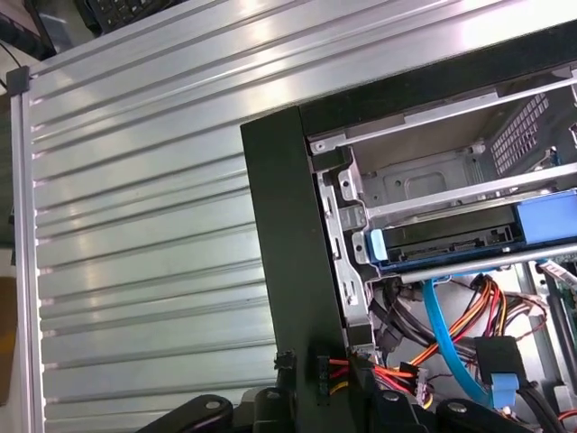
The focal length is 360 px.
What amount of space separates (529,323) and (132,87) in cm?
49.0

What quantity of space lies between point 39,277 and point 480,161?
52.2cm

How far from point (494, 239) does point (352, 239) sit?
0.071m

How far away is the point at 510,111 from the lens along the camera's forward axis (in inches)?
9.47

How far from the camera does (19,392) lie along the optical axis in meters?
0.435

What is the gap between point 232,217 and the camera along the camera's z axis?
0.388 meters

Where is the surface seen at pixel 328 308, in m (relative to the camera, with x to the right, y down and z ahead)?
(0.020, 0.043, 0.178)

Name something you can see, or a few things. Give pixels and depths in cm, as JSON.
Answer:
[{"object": "disk", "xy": [446, 238], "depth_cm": 18.4}]

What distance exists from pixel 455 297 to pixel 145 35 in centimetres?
46.1

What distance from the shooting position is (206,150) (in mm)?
405

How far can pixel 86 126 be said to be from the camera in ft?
1.485

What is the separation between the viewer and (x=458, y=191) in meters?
0.185

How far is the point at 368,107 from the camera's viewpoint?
7.21 inches

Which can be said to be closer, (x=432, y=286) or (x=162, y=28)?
(x=432, y=286)

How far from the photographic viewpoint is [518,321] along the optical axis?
297 mm

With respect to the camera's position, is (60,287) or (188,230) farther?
(60,287)

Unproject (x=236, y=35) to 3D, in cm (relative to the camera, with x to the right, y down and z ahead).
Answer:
(-6.0, -21.4, 40.9)

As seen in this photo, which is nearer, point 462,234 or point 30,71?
point 462,234
